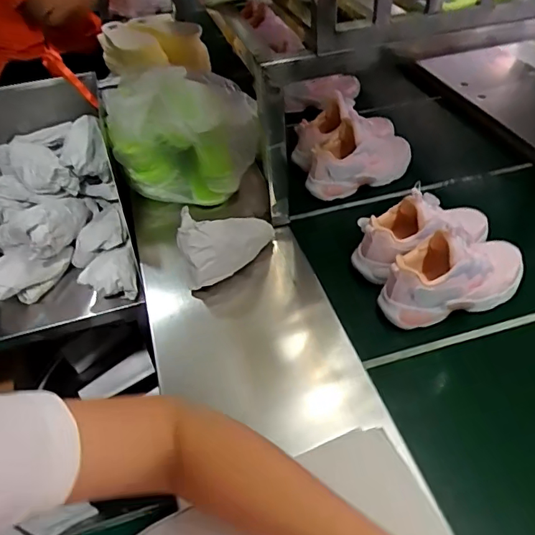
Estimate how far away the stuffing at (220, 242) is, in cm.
69.2
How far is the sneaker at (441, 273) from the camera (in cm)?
65.6
